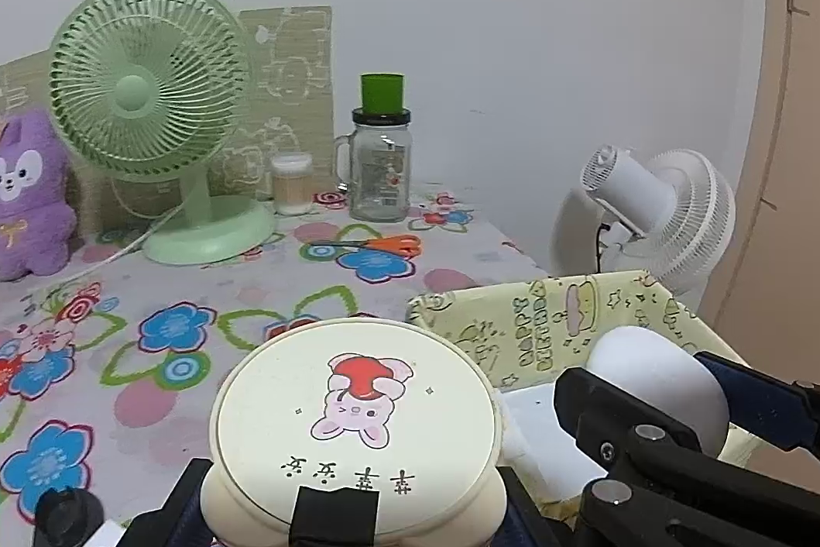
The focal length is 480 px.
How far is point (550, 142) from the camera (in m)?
0.74
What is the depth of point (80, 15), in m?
0.31
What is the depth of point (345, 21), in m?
0.55
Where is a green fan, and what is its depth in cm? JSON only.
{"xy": [151, 70], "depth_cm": 35.1}
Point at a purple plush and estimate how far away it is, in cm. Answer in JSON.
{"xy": [31, 228], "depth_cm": 49.1}
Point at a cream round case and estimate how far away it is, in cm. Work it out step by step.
Location: (375, 410)
Edge pixels: (210, 441), (500, 439)
Span in pixels = sqrt((500 - 210)^2 + (441 - 439)^2) = 290 px
True span: about 7.0 cm
Depth = focal length * true span / span in pixels = 480 * 7.0 / 290 = 11.6 cm
